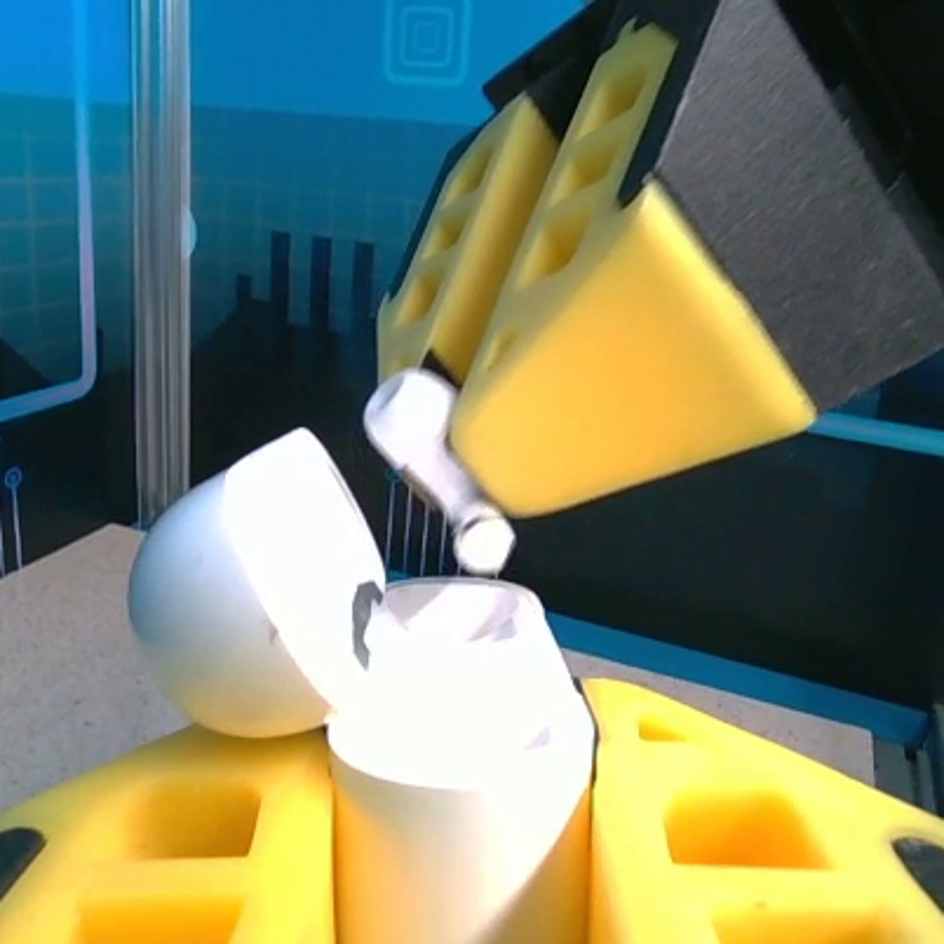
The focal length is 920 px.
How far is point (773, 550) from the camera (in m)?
0.733
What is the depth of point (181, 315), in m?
0.889
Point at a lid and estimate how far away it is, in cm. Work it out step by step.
Position in the image: (254, 637)
Edge pixels: (198, 490), (328, 713)
Span in the image = √((328 − 198)² + (713 − 490)²) = 258 px
True span ≈ 2.1 cm
Depth = focal length × true span / span in the image = 920 × 2.1 / 258 = 7.5 cm
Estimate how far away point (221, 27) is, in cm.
80.6
